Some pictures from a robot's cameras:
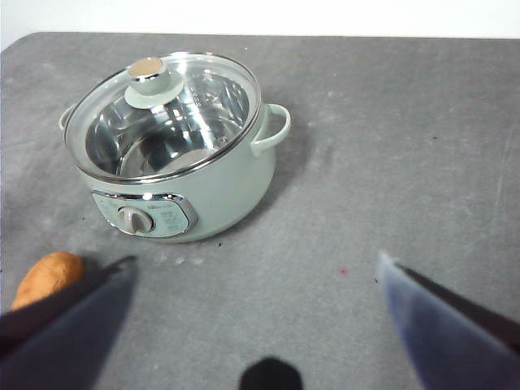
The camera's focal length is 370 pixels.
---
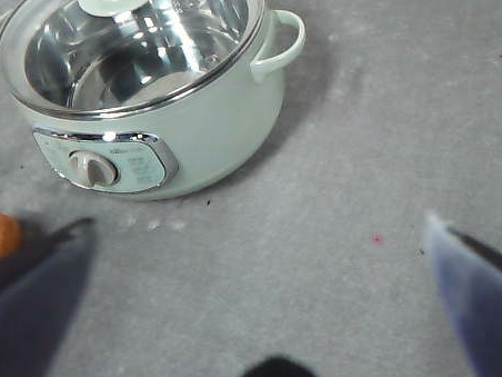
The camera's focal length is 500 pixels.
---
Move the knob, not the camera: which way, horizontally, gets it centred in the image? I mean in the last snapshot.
right
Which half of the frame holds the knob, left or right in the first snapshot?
left
